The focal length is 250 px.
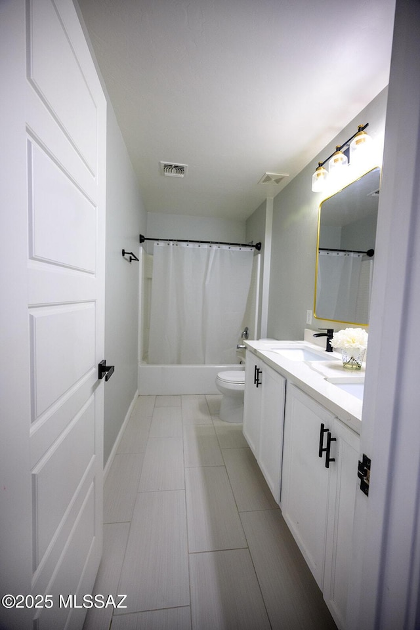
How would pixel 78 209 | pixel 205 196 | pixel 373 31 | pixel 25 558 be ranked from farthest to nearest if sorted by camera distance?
pixel 205 196 > pixel 373 31 > pixel 78 209 > pixel 25 558

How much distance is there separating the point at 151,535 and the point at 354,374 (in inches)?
50.9

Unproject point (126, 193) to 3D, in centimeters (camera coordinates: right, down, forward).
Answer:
(-71, -103, 211)

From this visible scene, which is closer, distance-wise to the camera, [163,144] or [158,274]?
[163,144]

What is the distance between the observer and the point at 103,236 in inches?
41.8

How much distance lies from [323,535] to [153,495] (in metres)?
1.02

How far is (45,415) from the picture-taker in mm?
623

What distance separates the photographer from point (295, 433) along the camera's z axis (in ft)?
3.67

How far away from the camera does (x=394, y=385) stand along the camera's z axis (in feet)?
1.39

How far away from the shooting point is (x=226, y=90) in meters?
1.39

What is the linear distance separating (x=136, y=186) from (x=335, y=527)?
2.83 metres

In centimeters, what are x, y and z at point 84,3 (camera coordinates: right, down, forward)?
(-50, -125, 99)

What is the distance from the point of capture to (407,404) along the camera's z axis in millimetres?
414

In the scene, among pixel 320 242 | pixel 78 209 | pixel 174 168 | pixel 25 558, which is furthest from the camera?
pixel 174 168

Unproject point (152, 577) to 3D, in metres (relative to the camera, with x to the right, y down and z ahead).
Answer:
(-0.25, 1.13, 1.06)

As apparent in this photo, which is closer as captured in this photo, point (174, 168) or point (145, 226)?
point (174, 168)

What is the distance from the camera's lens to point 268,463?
1409 millimetres

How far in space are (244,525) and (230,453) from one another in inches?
23.8

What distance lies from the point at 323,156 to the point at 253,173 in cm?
62

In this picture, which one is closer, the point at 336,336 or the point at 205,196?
the point at 336,336

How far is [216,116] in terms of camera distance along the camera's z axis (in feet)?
5.18

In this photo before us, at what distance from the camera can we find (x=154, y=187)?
8.68 feet

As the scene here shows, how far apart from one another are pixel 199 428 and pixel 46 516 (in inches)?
68.7
